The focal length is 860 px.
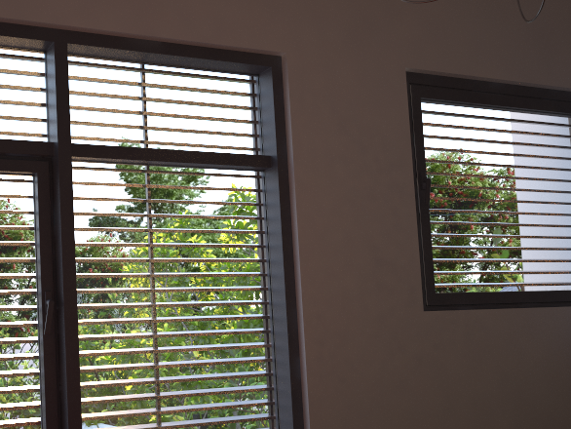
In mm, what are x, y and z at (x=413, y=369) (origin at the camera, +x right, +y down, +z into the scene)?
(647, 785, 4415)

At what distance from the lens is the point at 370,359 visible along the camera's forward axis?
4.29m

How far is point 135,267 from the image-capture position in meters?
3.90

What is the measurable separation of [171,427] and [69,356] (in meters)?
0.63

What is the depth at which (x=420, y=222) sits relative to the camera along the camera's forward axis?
467cm

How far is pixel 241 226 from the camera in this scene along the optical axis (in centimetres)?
423

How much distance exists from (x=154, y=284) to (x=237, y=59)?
3.81ft

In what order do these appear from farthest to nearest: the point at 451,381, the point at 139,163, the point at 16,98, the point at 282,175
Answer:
the point at 451,381 > the point at 282,175 > the point at 139,163 > the point at 16,98

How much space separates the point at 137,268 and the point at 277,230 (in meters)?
0.73

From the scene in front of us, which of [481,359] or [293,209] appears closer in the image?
[293,209]

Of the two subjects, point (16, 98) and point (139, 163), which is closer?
point (16, 98)

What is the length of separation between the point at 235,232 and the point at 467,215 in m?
1.41

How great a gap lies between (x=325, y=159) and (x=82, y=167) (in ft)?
3.99

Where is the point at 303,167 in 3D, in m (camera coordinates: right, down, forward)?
(0.08, -0.23, 4.27)

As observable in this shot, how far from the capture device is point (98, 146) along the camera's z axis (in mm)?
3839

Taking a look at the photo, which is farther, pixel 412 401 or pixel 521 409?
pixel 521 409

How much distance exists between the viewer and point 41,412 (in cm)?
357

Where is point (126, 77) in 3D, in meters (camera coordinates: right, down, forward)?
(-0.75, -0.64, 4.04)

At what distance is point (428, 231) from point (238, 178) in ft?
3.62

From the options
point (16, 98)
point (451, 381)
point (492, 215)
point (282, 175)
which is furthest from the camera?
point (492, 215)

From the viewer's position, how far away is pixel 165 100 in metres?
4.12

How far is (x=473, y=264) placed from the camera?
4.83 metres

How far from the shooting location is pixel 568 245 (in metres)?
5.24
